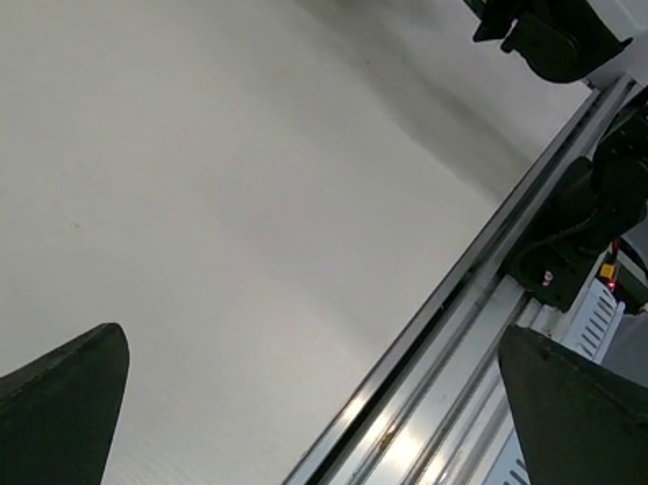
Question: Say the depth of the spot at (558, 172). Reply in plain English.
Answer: The spot at (558, 172) is at a depth of 653 mm.

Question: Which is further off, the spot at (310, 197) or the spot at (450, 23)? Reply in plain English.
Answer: Comparing the spot at (310, 197) with the spot at (450, 23), the object at greater depth is the spot at (450, 23).

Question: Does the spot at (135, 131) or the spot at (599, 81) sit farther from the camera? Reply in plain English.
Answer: Comparing how far the spot at (135, 131) and the spot at (599, 81) are from the camera, the farther is the spot at (599, 81).

